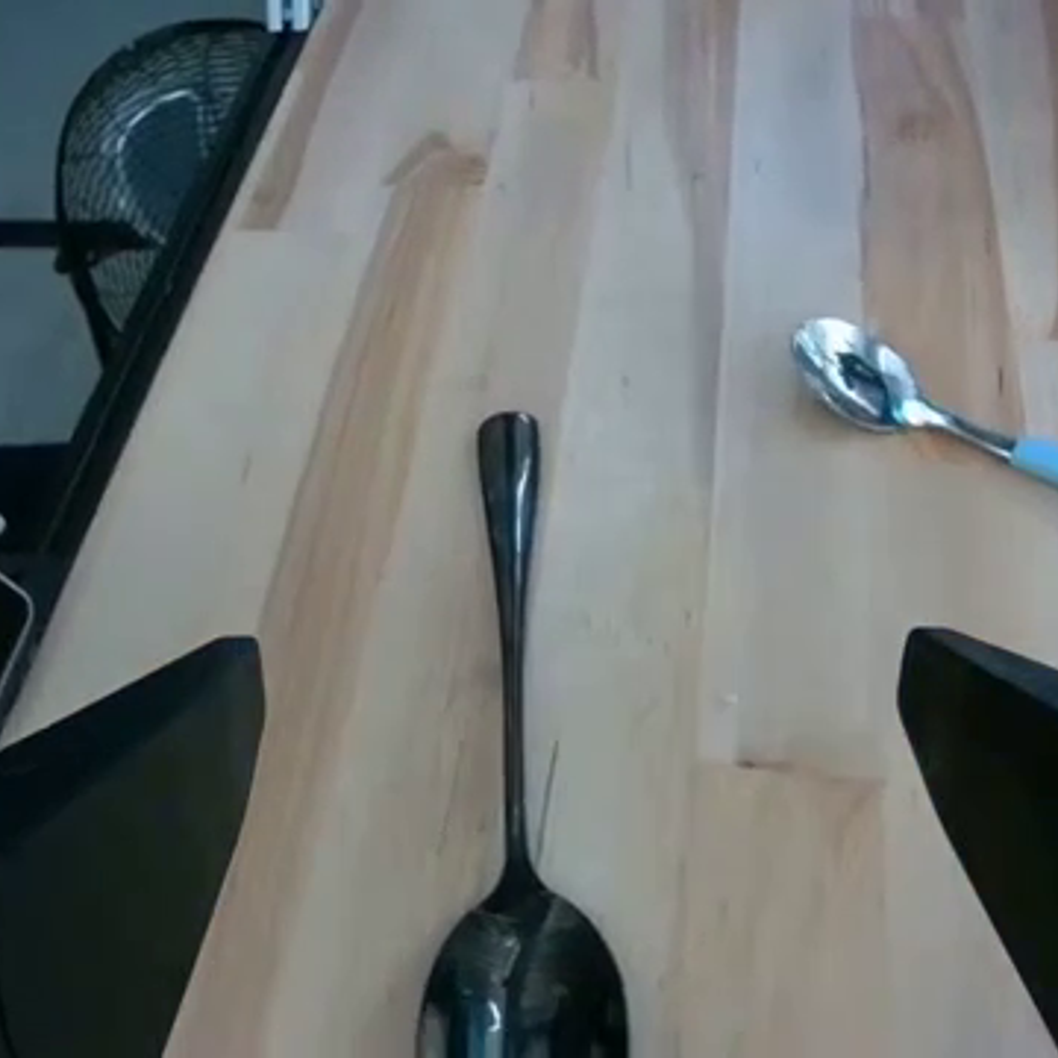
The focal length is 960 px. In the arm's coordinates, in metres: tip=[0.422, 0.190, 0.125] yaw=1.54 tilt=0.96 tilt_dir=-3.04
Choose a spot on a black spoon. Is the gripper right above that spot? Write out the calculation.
Black spoon: pixel (524, 997)
Where the gripper would land: (669, 920)
Offset right in the image ≈ -0.029 m
Offset up in the image ≈ -0.018 m
Image right, in the arm's axes = (cos(yaw), sin(yaw)) = (cos(1.54), sin(1.54)) = (0.031, 1.000)
Image up, in the arm's axes = (-sin(yaw), cos(yaw)) = (-1.000, 0.031)
Move = offset right * image right + offset up * image up = -0.029 * (0.031, 1.000) + (-0.018) * (-1.000, 0.031) = (0.017, -0.030) m
Target = tip + move = (0.422, 0.190) + (0.017, -0.030) = (0.439, 0.160) m
Length of the move = sqrt(0.017^2 + (-0.030)^2) = 0.034 m
Lined up (within 0.02 m)? 0.034 >= 0.02, so no
